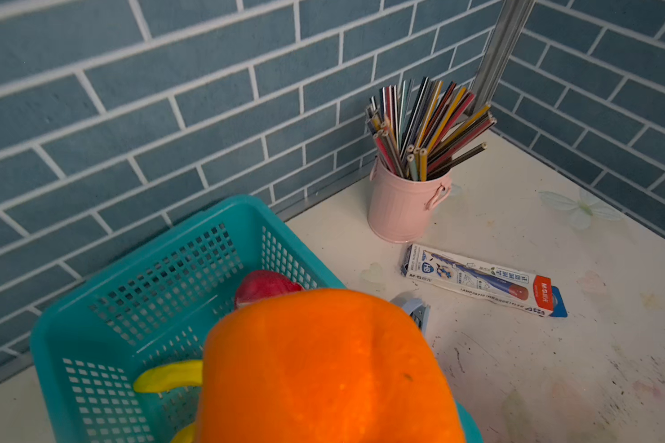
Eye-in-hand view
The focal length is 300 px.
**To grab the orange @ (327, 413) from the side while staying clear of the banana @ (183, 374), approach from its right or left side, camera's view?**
right

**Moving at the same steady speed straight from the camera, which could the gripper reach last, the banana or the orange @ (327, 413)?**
the banana

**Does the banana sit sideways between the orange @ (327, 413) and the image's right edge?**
no

